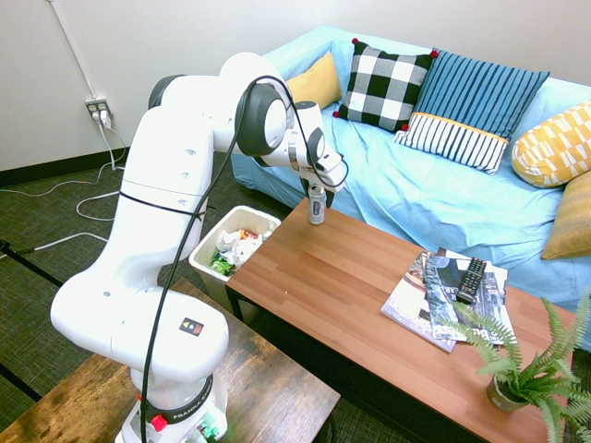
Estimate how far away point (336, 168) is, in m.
1.021
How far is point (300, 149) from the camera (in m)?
0.892
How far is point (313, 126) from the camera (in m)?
0.918
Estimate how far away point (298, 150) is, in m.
0.895
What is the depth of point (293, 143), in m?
0.896
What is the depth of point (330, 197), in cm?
111.3
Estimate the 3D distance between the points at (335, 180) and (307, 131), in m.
0.183
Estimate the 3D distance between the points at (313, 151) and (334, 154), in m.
0.139
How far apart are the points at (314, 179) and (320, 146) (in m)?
0.189
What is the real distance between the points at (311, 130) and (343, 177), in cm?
19.2
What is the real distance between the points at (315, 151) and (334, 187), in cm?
17.2
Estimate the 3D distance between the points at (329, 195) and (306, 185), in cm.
10.0
